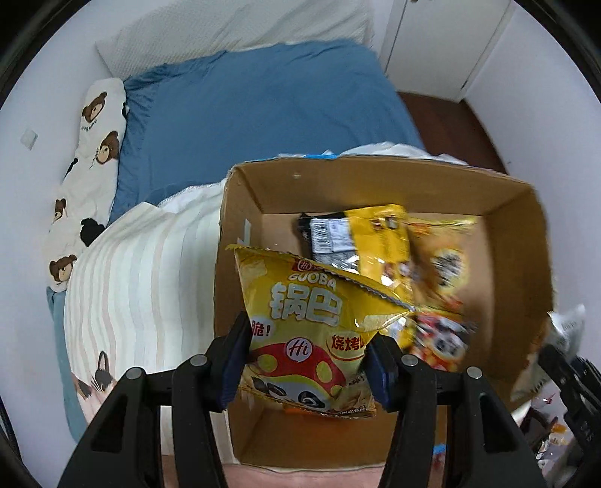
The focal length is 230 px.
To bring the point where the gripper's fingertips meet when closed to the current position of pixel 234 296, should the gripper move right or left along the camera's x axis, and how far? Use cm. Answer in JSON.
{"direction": "left", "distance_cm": 5.1}

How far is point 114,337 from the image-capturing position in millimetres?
230

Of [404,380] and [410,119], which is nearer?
[404,380]

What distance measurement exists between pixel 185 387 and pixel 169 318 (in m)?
0.226

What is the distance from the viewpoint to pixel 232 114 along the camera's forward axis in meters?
0.741

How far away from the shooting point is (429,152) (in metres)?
1.247

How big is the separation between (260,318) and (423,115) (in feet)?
6.183

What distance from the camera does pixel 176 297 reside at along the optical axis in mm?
243

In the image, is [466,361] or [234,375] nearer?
[234,375]

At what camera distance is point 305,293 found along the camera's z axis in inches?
3.62

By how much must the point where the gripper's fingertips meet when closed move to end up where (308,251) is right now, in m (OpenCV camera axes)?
(0.006, -0.038, 0.128)

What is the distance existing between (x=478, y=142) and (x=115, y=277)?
7.228 feet

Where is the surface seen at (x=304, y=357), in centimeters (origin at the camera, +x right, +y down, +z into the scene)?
(0.0, 4.2, 8.7)

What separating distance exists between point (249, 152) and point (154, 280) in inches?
23.56

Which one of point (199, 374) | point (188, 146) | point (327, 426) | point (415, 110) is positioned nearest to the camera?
point (199, 374)

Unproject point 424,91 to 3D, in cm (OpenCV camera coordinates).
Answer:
(101.2, -136.1, 136.2)

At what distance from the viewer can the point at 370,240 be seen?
0.228 metres

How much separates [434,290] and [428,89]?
1.998m

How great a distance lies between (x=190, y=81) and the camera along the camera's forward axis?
792mm

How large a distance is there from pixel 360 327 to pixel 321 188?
6.01 inches

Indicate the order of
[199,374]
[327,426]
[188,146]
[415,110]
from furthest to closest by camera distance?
1. [415,110]
2. [188,146]
3. [327,426]
4. [199,374]

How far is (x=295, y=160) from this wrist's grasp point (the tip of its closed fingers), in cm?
11.4

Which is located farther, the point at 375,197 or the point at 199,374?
the point at 375,197

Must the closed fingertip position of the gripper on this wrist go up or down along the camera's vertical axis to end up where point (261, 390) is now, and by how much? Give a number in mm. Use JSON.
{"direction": "down", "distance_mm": 30}

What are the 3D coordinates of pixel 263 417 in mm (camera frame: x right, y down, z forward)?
(-45, 186, 212)

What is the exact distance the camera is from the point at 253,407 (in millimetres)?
197

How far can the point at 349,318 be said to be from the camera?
87mm
